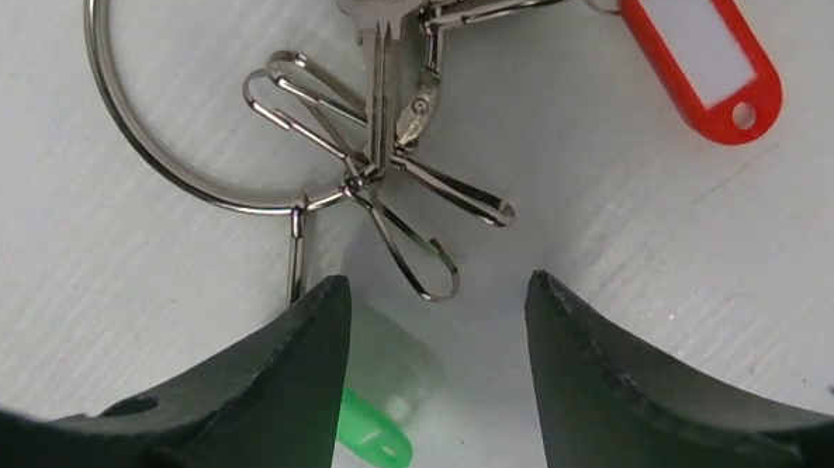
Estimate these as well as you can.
Question: In a per-half count of items, which half's total, right or left, does the red-tagged key at pixel (684, 17) not add to?
Answer: Left

Question: To push the red-tagged key at pixel (684, 17) out of the shot without it ever being centred, should the camera turn left or right?
Answer: Left

